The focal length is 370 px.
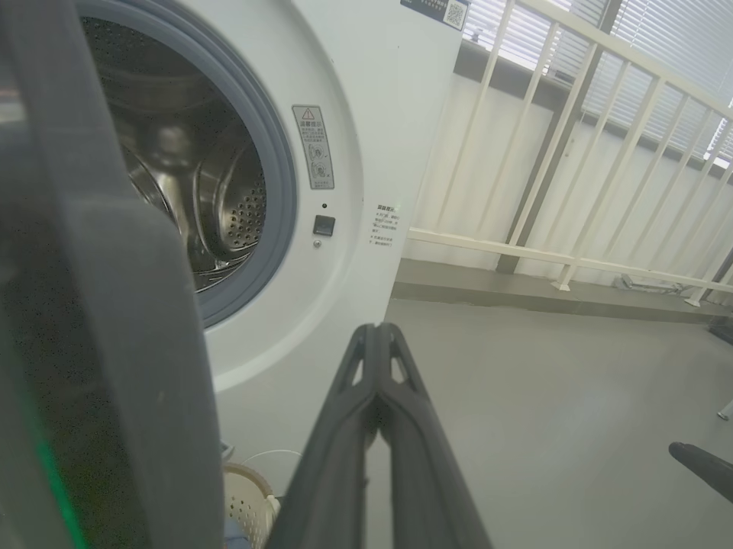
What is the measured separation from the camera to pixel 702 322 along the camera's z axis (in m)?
2.005

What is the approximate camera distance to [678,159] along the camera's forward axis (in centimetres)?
159.6

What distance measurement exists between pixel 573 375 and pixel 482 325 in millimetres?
347

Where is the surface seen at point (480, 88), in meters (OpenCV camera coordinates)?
(0.399, -0.649, 1.310)

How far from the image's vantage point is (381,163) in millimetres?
396

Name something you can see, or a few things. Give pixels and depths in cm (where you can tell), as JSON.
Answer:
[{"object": "door", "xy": [90, 344]}, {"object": "white railing", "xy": [587, 152], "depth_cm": 148.8}]

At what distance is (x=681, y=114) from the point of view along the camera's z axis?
57.26 inches

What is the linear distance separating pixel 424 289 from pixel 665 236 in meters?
1.339

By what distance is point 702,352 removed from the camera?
1647mm

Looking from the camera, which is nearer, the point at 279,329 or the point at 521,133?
the point at 279,329

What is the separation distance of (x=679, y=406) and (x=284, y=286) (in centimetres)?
142.6

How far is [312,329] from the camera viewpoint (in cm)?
45.7

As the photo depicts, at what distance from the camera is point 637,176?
5.235 ft

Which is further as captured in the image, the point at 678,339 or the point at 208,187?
the point at 678,339

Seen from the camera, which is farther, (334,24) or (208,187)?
(208,187)

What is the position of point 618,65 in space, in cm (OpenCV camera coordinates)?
(94.2, -78.7, 135.3)

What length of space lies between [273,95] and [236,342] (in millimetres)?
276

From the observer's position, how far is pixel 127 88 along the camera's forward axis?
1.962ft
